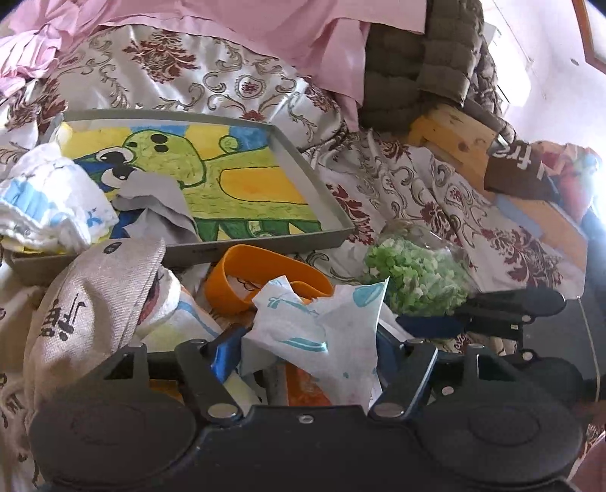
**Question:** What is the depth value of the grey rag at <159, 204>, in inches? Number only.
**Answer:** 9

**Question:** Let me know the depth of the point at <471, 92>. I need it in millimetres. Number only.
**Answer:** 651

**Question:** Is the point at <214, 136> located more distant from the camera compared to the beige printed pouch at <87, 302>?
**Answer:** Yes

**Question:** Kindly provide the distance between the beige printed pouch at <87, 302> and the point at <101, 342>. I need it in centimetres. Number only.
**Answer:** 2

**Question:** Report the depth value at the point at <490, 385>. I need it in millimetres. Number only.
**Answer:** 62

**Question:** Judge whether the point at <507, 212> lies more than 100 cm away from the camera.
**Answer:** No

